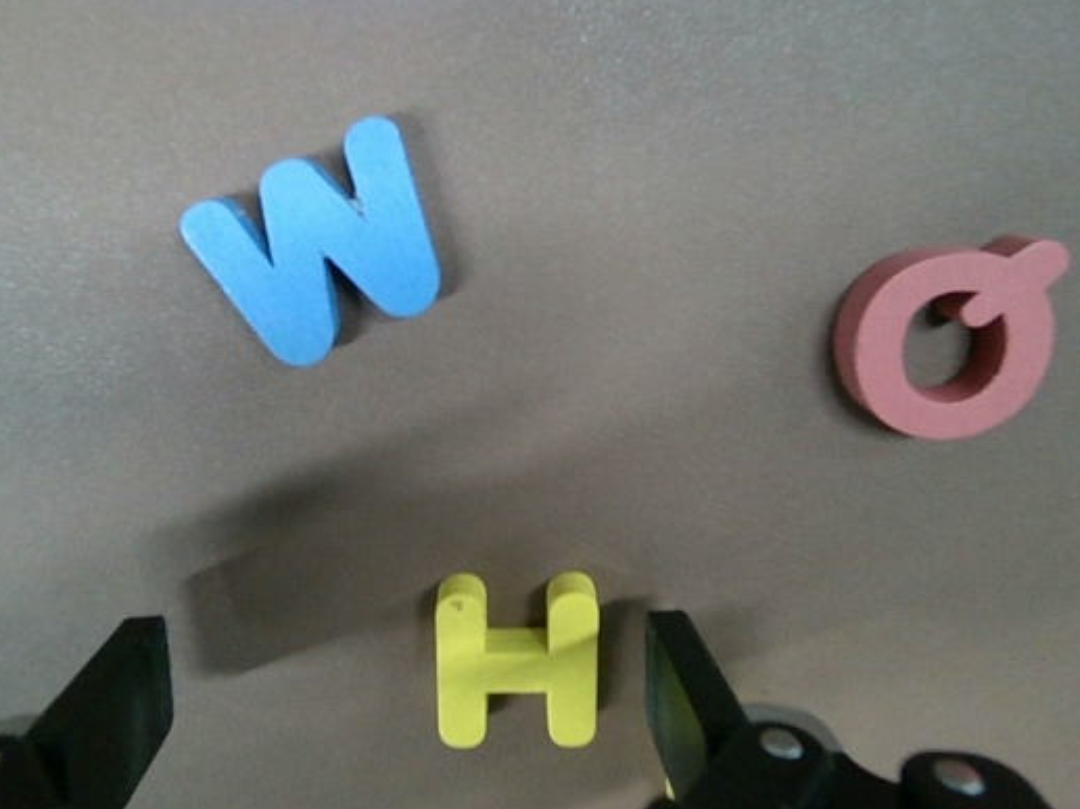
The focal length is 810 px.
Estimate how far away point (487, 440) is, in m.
0.145
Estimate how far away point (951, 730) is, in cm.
15.6
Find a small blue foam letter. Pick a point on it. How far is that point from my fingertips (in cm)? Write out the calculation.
Where the fingertips would meet: pixel (408, 623), depth ≈ 16.4 cm
Small blue foam letter: pixel (370, 233), depth ≈ 13.0 cm
Forward = object depth - fingertip depth = 13.0 - 16.4 = -3.4 cm
Right of the fingertips ≈ -0.4 cm
Down from the fingertips ≈ -7.5 cm
Straight-line distance = sqrt(forward^2 + right^2 + down^2) = sqrt((-3.4)^2 + (-0.4)^2 + (-7.5)^2) = 8.2 cm
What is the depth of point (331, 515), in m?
0.148
